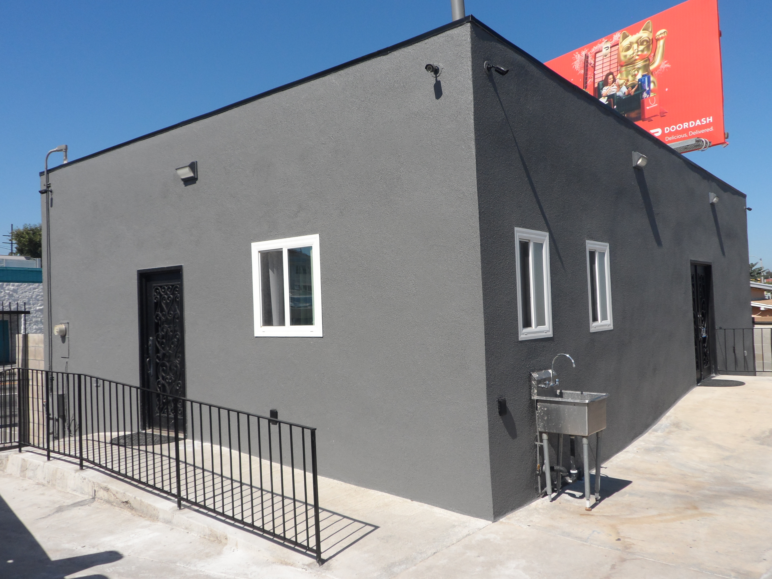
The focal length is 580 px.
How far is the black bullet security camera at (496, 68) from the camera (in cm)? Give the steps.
Opposite edges: (483, 62), (508, 72)
Real size ≈ 22.5 cm
Size in the image = √((508 − 483)² + (72 − 62)²) = 27 px
Distance from the camera = focal length × real size / size in the image = 580 × 22.5 / 27 = 483.3 cm
